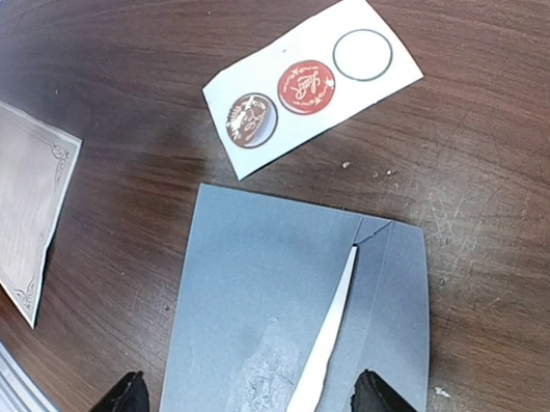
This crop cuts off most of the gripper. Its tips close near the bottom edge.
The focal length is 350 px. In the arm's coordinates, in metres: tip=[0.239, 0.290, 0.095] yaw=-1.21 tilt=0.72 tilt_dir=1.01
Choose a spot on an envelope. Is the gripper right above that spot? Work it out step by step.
Envelope: pixel (266, 255)
Spot straight below the gripper: (328, 335)
Offset right in the picture ≈ -0.034 m
Offset up in the picture ≈ 0.042 m
Picture right, in the arm's axes = (cos(yaw), sin(yaw)) = (cos(-1.21), sin(-1.21)) = (0.353, -0.936)
Picture up, in the arm's axes = (-sin(yaw), cos(yaw)) = (0.936, 0.353)
Move = offset right * picture right + offset up * picture up = -0.034 * (0.353, -0.936) + 0.042 * (0.936, 0.353) = (0.027, 0.047) m
New position = tip + move = (0.239, 0.290) + (0.027, 0.047) = (0.266, 0.337) m
Length of the move = sqrt(0.027^2 + 0.047^2) = 0.054 m
Lined up (within 0.02 m)? 0.054 >= 0.02, so no
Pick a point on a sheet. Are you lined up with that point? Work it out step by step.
Sheet: pixel (341, 60)
Spot straight below the gripper: (328, 335)
Offset right in the picture ≈ 0.016 m
Offset up in the picture ≈ 0.142 m
Picture right, in the arm's axes = (cos(yaw), sin(yaw)) = (cos(-1.21), sin(-1.21)) = (0.353, -0.936)
Picture up, in the arm's axes = (-sin(yaw), cos(yaw)) = (0.936, 0.353)
Move = offset right * picture right + offset up * picture up = 0.016 * (0.353, -0.936) + 0.142 * (0.936, 0.353) = (0.139, 0.035) m
New position = tip + move = (0.239, 0.290) + (0.139, 0.035) = (0.378, 0.325) m
Length of the move = sqrt(0.139^2 + 0.035^2) = 0.143 m
Lined up (within 0.02 m)? 0.143 >= 0.02, so no
